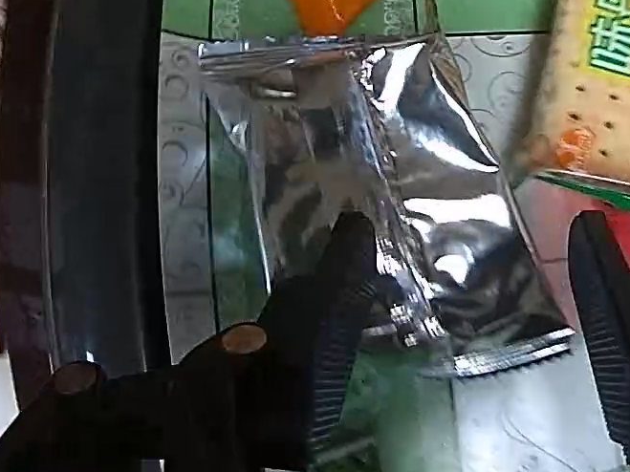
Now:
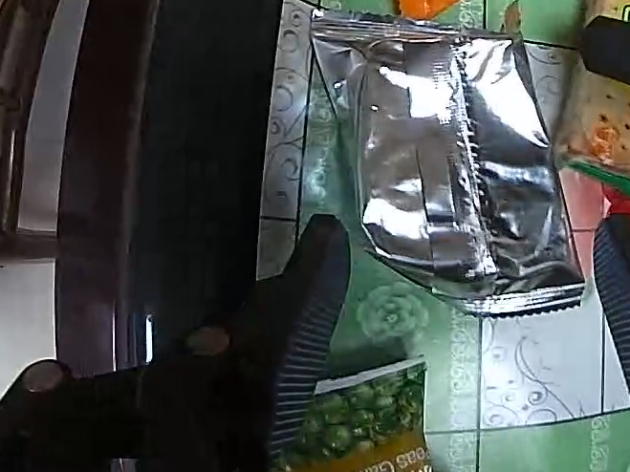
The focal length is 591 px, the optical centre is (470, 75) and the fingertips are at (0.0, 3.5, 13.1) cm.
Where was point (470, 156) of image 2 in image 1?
[390, 196]
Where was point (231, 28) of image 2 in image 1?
[109, 84]
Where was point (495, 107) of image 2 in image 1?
[415, 130]
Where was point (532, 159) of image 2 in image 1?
[473, 187]
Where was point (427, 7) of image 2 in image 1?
[337, 15]
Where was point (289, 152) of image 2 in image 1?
[192, 215]
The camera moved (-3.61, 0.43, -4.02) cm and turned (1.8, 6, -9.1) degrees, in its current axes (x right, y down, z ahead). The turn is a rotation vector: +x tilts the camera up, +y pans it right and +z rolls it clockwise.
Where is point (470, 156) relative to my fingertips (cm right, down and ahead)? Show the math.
In image 1: (390, 196)
Lens distortion: small
Corrected for the turn = (390, 196) rotated by (-1.8, -6, 9.1) degrees = (305, 199)
Shift in x = 305 - 470 = -165 px
Pixels from centre = 305 - 470 = -165 px
Depth = (focal length · move right - pixels from centre · move ahead) / shift = (591 · (-3.61) - (-165) · (-4.02)) / (-165) = (-2133.51 - 663.3) / (-165) = -2796.81 / (-165) = 17.0 cm
Right of the camera = (x - centre x) · depth / focal length = (470 - 470) · 17.0 / 591 = 0.0 cm
Down from the camera = (y - centre y) · depth / focal length = (156 - 75) · 17.0 / 591 = 2.3 cm
Offset = (right, down, depth) - fingertips = (0.0, 2.3, 17.0) - (0.0, 3.5, 13.1) = (0.0, -1.2, 3.9) cm
Between the fingers? no
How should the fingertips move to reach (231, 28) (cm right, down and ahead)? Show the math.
In image 1: (109, 84)
Lens distortion: too large to triangulate
Depth ≈ 16.7 cm
Right of the camera ≈ -7.2 cm
Down from the camera ≈ -1.4 cm
Offset = (right, down, depth) - fingertips = (-7.2, -1.4, 16.7) - (0.0, 3.5, 13.1) = (-7.2, -4.9, 3.6) cm
Between the fingers? no
